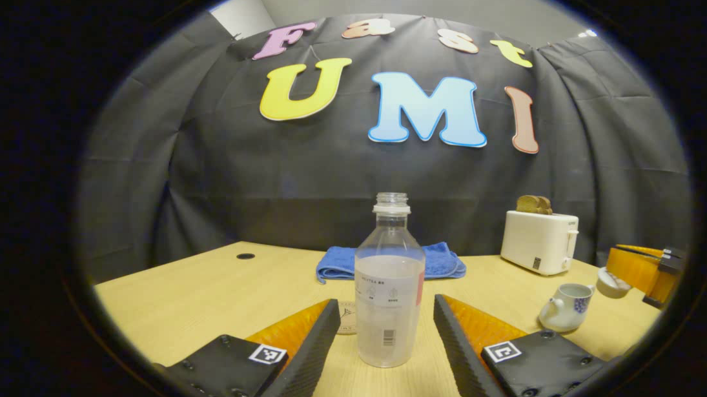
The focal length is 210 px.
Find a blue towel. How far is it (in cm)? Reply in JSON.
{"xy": [336, 266], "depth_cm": 43.4}
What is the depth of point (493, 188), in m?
0.586
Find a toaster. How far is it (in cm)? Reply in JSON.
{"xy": [540, 235], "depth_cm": 40.3}
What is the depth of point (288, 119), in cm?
58.3
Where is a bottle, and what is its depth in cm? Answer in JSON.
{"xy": [390, 259], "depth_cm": 15.2}
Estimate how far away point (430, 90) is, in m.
0.568
